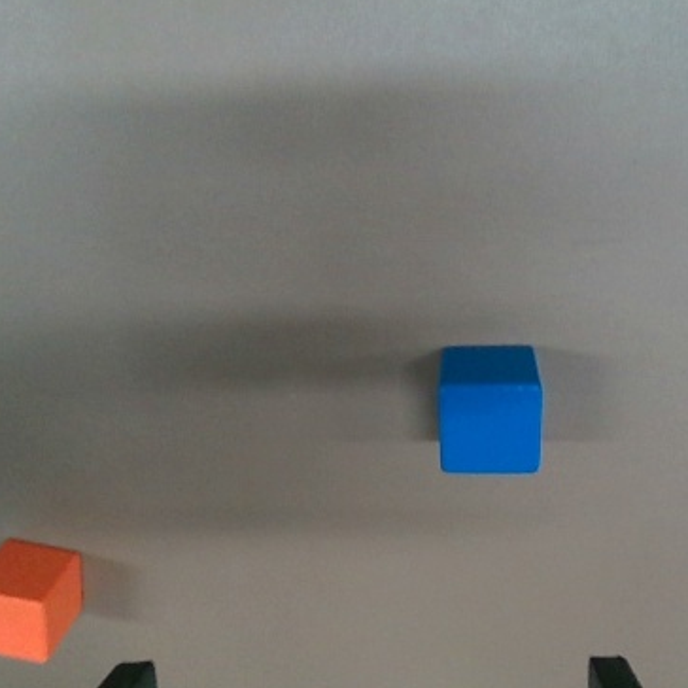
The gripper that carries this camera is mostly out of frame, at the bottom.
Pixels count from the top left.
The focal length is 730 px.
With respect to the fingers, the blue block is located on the right.
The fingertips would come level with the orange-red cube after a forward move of twenty-six centimetres.
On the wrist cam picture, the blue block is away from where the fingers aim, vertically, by four centimetres up.
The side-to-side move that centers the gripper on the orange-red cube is twenty-two centimetres left.
